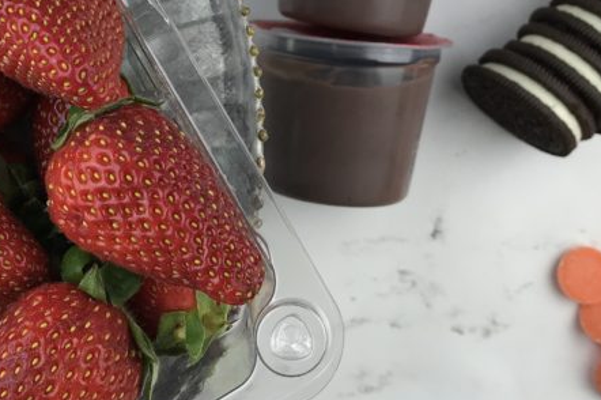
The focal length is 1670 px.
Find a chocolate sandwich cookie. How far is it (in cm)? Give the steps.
Pixel: (529, 101)
Edge pixels: (472, 64), (582, 139)
Size in the image = √((582 - 472)² + (139 - 64)²) = 133 px
Real size ≈ 4.7 cm
Distance = focal length × real size / size in the image = 1670 × 4.7 / 133 = 59.0 cm
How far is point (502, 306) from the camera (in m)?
0.629
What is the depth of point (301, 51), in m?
0.562
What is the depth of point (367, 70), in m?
0.558
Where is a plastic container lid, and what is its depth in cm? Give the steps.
Pixel: (346, 45)
Edge pixels: (256, 37), (452, 45)
Size in the image = √((452 - 256)² + (45 - 37)²) = 196 px
Real size ≈ 6.6 cm
Distance = focal length × real size / size in the image = 1670 × 6.6 / 196 = 56.2 cm
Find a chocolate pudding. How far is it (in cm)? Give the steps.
Pixel: (341, 114)
Edge pixels: (322, 37), (365, 206)
Size in the image = √((365 - 322)² + (206 - 37)²) = 174 px
Real size ≈ 5.9 cm
Distance = focal length × real size / size in the image = 1670 × 5.9 / 174 = 56.6 cm
